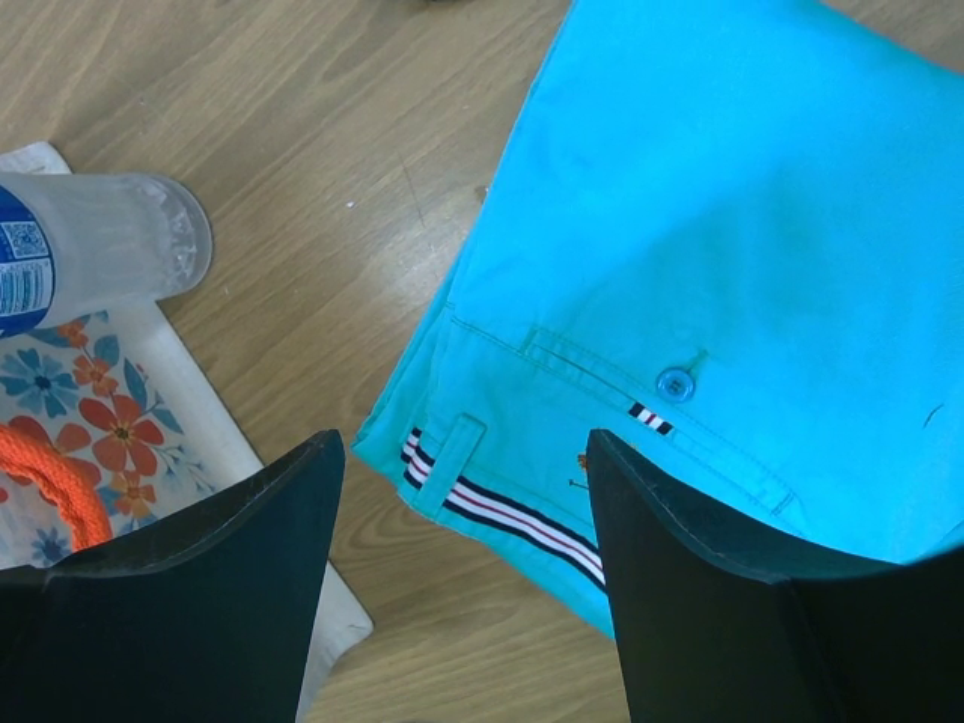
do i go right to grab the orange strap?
no
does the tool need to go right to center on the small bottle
no
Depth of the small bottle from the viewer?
around 9.7 inches
